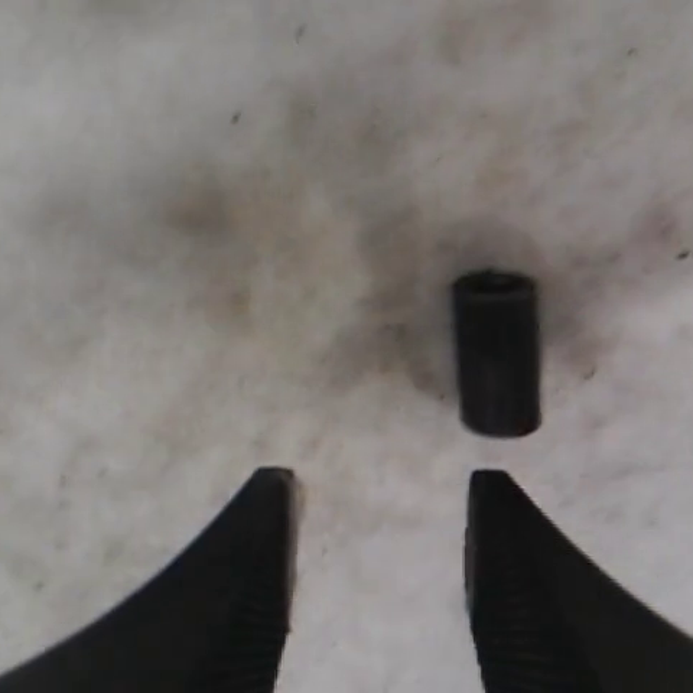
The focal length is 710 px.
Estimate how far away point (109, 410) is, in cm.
14.5
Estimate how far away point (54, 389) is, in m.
0.141
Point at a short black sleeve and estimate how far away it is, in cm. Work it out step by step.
Position in the image: (497, 351)
Edge pixels: (496, 270), (496, 436)
Apparent span = 436 - 270 = 166 px
Real span ≈ 3.6 cm
Depth = focal length * real span / apparent span = 710 * 3.6 / 166 = 15.4 cm
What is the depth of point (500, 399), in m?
0.150
